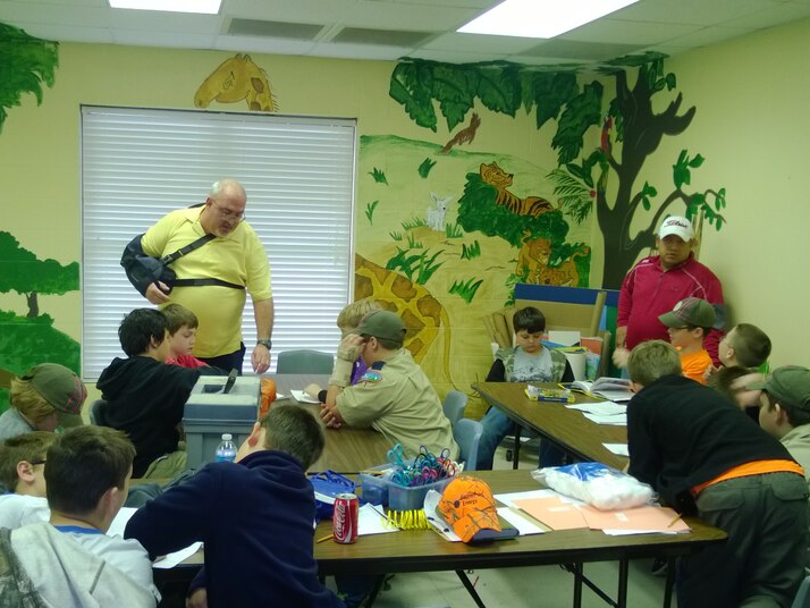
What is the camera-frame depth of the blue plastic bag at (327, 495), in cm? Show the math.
Edges: (329, 470), (329, 519)
Real size across the line of sight ≈ 16.9 cm
Size in pixels = 519 - 470 = 49 px
Focal length ≈ 820 px
Depth = focal length · real size / size in pixels = 820 · 16.9 / 49 = 282.8 cm
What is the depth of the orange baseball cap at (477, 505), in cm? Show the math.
Edges: (459, 475), (501, 540)
Real size across the line of sight ≈ 23.9 cm
Size in pixels = √((501 - 459)² + (540 - 475)²) = 77 px
Depth = focal length · real size / size in pixels = 820 · 23.9 / 77 = 254.5 cm
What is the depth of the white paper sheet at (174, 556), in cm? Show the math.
Edges: (151, 566), (202, 546)
Real size across the line of sight ≈ 15.5 cm
Size in pixels = √((202 - 151)² + (566 - 546)²) = 55 px
Depth = focal length · real size / size in pixels = 820 · 15.5 / 55 = 231.1 cm
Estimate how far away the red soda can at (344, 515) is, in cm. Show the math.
Edges: (346, 492), (344, 544)
Real size across the line of sight ≈ 15.3 cm
Size in pixels = √((346 - 344)² + (544 - 492)²) = 52 px
Depth = focal length · real size / size in pixels = 820 · 15.3 / 52 = 241.3 cm
